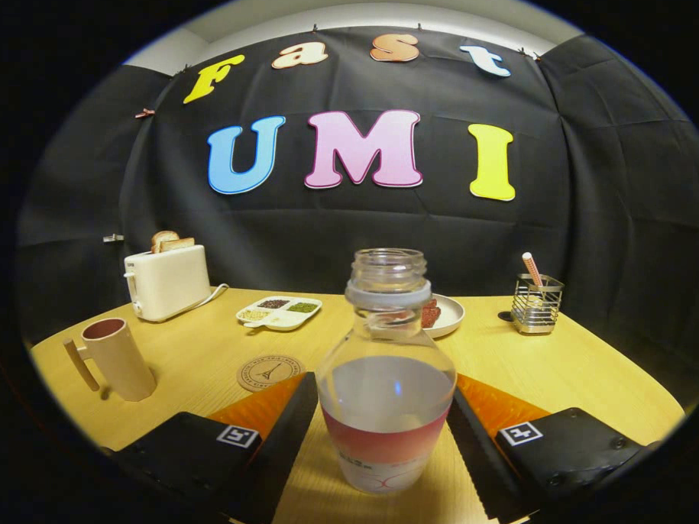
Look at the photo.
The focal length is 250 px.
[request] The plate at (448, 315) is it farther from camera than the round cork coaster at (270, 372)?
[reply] yep
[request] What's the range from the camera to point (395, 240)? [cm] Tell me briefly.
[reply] The z-distance from the camera to point (395, 240) is 69.5 cm.
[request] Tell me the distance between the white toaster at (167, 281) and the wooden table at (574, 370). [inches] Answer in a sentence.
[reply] The estimated distance from the wooden table at (574, 370) to the white toaster at (167, 281) is 30.0 in.
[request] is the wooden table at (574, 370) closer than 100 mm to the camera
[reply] nope
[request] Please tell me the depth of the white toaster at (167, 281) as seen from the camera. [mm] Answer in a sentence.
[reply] The distance between the lens and the white toaster at (167, 281) is 449 mm.
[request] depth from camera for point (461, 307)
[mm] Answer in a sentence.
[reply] Seen from the camera, point (461, 307) lies at a depth of 433 mm.
